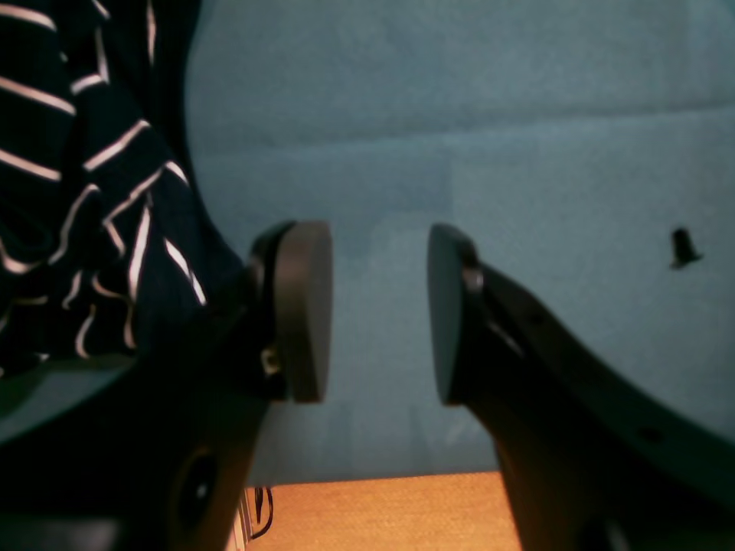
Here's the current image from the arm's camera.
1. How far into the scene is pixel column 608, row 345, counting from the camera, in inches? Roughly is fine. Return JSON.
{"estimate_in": 8}
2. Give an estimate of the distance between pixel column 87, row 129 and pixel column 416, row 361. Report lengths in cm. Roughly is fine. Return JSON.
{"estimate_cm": 18}
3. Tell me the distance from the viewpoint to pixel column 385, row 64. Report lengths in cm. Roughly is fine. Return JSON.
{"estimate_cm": 20}
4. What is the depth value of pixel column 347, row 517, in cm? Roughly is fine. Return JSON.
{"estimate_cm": 20}
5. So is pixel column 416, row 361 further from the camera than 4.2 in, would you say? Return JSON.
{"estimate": true}
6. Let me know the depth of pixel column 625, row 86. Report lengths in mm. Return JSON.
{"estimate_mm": 199}
